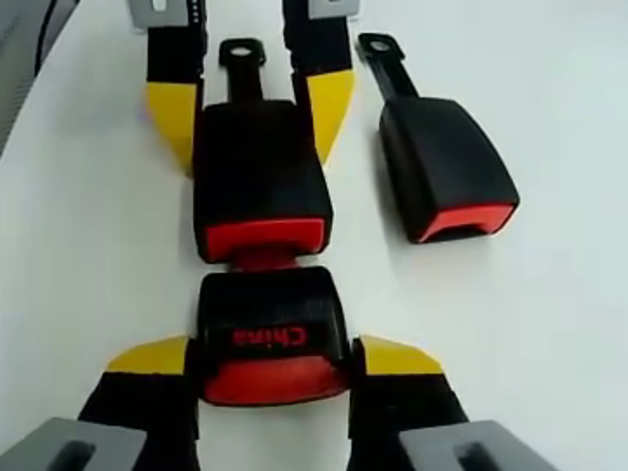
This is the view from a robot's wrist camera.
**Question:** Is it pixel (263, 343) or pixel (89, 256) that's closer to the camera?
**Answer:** Pixel (263, 343) is in front.

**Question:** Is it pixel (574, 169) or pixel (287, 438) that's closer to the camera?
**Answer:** Pixel (287, 438) is in front.

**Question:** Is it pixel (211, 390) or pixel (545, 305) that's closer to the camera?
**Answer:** Pixel (211, 390) is in front.

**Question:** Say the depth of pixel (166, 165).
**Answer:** 6.7 inches from the camera.

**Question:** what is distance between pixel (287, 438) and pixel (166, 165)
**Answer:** About 5.4 inches, straight-line.

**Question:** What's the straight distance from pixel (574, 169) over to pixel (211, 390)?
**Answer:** My estimate is 10.6 inches.

